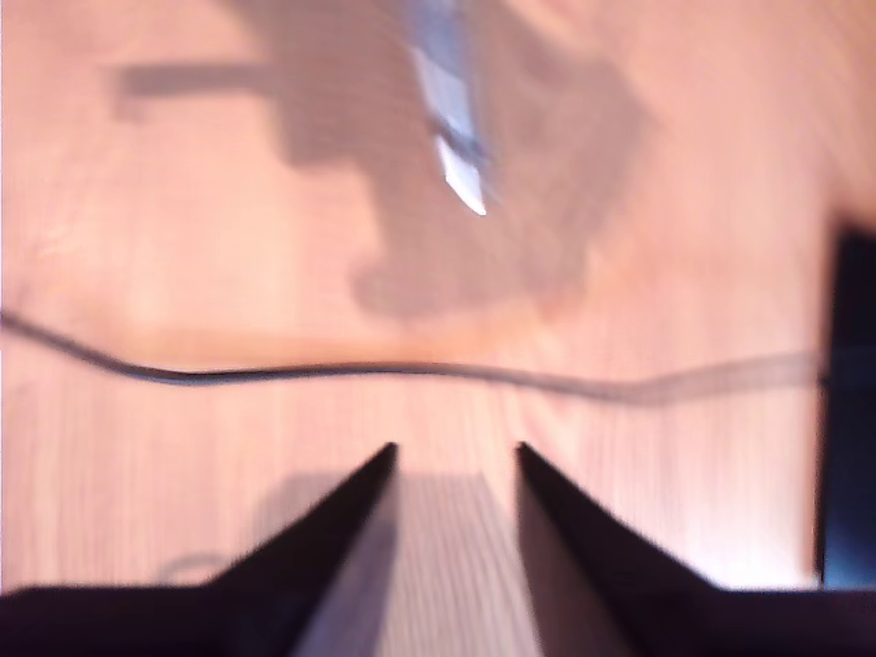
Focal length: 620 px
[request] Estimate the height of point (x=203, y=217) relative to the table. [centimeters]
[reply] 0.0
